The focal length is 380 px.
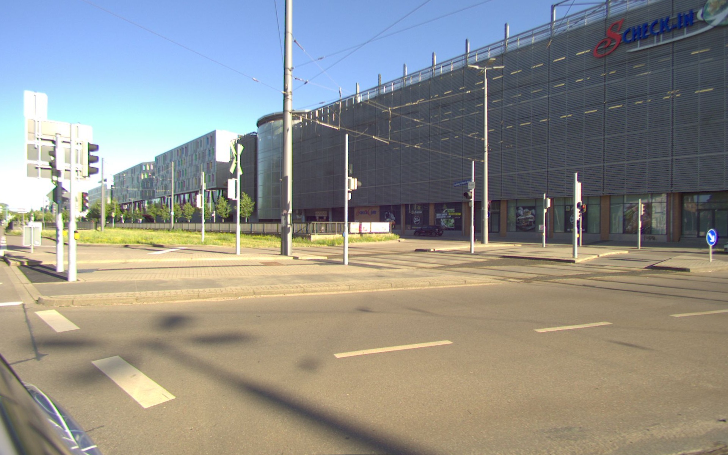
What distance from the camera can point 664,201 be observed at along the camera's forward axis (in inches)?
1374

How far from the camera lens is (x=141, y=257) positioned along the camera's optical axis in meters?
10.3

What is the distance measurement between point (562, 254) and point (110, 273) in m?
15.4

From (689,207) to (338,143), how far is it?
49.4 metres

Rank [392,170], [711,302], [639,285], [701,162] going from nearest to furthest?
[711,302], [639,285], [701,162], [392,170]

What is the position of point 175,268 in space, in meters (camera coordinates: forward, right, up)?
(8.62, -4.16, -0.94)

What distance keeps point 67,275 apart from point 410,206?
5185 cm

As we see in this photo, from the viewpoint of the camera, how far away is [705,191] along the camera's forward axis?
1352 inches

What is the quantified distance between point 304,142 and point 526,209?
159 ft

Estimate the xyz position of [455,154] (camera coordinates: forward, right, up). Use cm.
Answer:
(5042, 1298, 923)

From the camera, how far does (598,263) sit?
1315cm

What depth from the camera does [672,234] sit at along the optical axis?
34.4 meters

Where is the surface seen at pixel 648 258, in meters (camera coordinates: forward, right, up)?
(14.83, 11.37, -1.23)

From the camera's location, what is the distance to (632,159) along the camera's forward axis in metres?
36.2

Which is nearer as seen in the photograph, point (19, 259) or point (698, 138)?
point (19, 259)

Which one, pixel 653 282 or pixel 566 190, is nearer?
pixel 653 282

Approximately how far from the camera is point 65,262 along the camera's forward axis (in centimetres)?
868

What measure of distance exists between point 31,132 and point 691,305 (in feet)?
65.7

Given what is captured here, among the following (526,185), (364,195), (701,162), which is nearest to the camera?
(701,162)

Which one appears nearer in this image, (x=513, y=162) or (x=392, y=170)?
(x=513, y=162)

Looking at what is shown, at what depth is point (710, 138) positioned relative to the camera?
32.1 metres

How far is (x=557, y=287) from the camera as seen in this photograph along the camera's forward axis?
7857mm

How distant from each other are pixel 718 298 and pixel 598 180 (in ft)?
120
